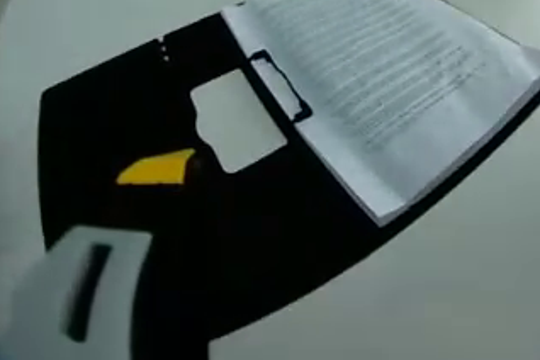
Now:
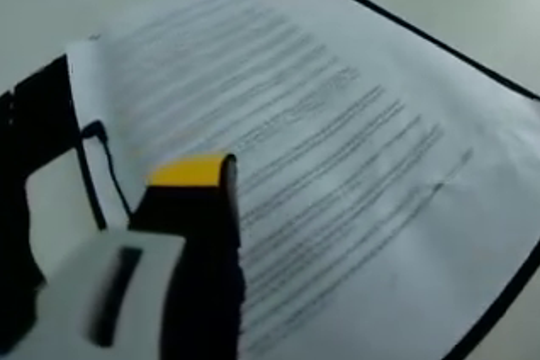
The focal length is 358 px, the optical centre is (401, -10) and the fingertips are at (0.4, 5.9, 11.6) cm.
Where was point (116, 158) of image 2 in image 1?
[284, 68]
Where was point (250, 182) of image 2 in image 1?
[376, 71]
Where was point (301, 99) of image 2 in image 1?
[400, 36]
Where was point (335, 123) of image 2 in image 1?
[419, 46]
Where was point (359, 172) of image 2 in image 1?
[431, 66]
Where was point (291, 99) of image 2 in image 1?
[395, 35]
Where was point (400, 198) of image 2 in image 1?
[452, 78]
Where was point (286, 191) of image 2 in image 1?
[394, 74]
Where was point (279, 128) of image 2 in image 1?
[390, 48]
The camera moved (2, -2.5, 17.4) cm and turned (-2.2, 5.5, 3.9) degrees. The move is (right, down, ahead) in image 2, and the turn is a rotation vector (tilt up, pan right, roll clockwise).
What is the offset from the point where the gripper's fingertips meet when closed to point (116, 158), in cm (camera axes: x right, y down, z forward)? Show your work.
In image 1: (284, 68)
Lens distortion: too large to triangulate
Depth by eye ≈ 12.9 cm
Right of the camera ≈ -15.2 cm
Down from the camera ≈ 9.0 cm
Offset = (right, down, depth) − fingertips = (-15.2, 9.0, 12.9) − (0.4, 5.9, 11.6) = (-15.6, 3.1, 1.3) cm
Between the fingers? no
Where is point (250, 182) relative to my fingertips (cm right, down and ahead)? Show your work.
In image 1: (376, 71)
Lens distortion: too large to triangulate
Depth by eye ≈ 13.3 cm
Right of the camera ≈ -6.7 cm
Down from the camera ≈ 8.6 cm
Offset = (right, down, depth) − fingertips = (-6.7, 8.6, 13.3) − (0.4, 5.9, 11.6) = (-7.1, 2.7, 1.7) cm
Between the fingers? no
